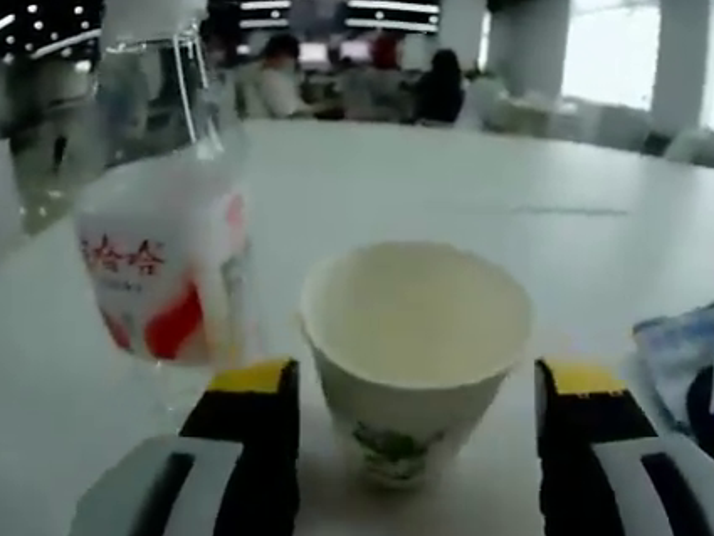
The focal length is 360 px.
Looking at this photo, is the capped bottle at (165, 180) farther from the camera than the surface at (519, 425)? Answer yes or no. no
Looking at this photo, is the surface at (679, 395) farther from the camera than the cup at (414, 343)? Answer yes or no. yes
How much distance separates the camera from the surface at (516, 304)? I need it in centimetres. 10.2 centimetres.
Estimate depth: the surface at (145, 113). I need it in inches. I'd estimate 2.8 inches.
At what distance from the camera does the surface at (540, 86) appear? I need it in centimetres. It's 390.4 centimetres away.
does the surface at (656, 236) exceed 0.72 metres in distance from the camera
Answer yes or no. no
